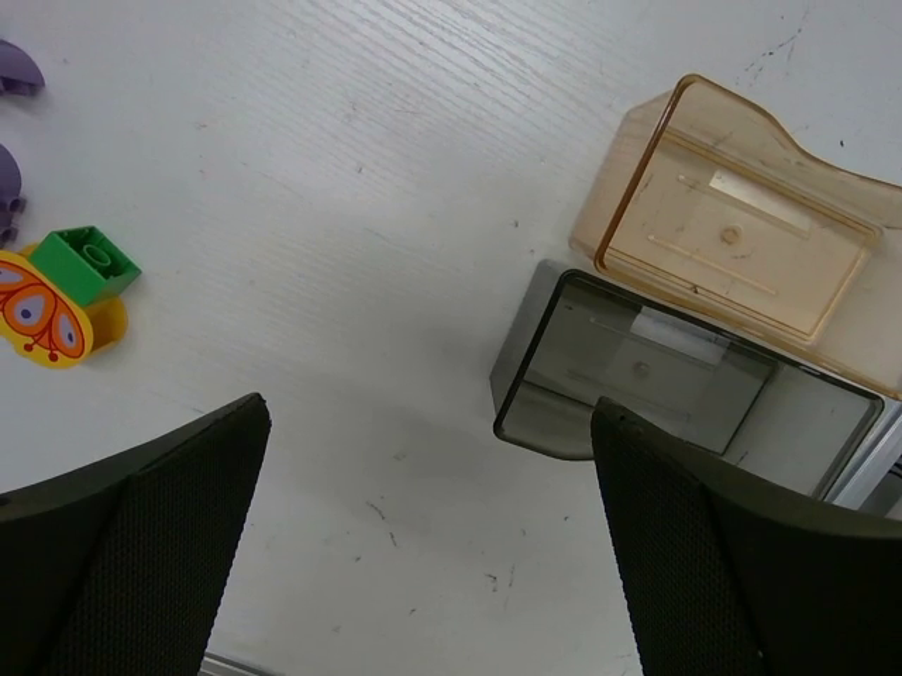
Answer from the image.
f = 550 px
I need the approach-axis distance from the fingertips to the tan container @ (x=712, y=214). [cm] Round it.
About 15 centimetres.
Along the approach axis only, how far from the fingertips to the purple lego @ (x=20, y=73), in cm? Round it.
About 16 centimetres.
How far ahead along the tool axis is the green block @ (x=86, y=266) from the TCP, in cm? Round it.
About 10 centimetres.
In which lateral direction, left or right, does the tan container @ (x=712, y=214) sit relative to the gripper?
Right.
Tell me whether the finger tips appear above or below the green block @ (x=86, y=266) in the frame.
Below.
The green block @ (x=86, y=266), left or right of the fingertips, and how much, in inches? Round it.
Left: 6 inches.
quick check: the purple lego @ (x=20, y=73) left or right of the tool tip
Left.
